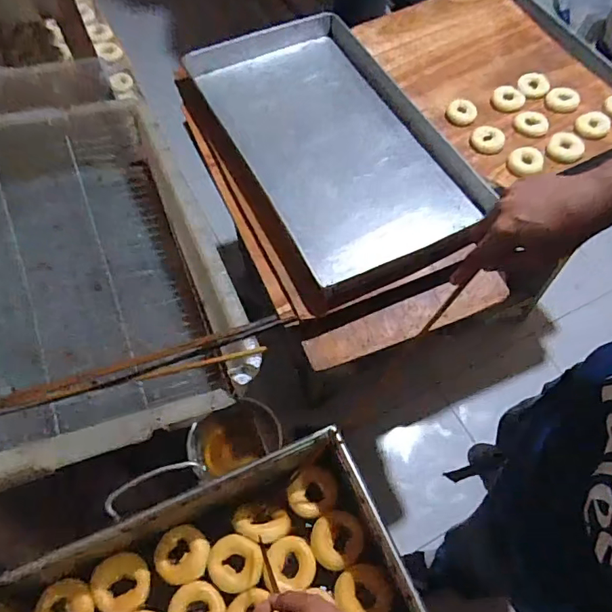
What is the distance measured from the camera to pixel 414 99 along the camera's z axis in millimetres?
1103

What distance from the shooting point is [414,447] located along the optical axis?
4.903 ft

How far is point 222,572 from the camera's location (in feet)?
2.189

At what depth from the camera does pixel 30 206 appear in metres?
0.982

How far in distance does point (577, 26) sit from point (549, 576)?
245.2 cm

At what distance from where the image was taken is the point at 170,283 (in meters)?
0.928

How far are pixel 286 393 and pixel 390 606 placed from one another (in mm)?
870

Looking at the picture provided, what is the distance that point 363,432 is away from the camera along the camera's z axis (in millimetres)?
1507

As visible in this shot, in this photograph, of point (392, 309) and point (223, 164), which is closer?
point (392, 309)

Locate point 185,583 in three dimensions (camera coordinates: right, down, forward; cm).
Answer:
(-16.4, 37.9, 65.9)

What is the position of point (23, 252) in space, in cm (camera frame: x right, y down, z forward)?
(-49.9, -9.0, 93.4)

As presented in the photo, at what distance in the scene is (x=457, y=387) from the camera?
1.605 m

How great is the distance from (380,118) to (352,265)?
1.221 ft

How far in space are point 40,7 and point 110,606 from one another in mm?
988

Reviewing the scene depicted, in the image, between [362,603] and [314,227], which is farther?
[314,227]

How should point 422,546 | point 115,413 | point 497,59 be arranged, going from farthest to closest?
point 422,546 > point 497,59 > point 115,413

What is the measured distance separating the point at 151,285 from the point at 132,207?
0.172 meters

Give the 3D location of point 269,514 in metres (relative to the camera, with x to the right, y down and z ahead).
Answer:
(-0.052, 0.304, 0.705)

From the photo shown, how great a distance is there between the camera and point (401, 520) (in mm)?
1350

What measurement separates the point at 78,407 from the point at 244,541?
32.7 centimetres

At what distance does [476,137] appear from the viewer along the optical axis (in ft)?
3.344

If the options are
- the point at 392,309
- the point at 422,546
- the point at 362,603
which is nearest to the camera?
the point at 362,603

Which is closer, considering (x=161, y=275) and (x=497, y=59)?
(x=161, y=275)
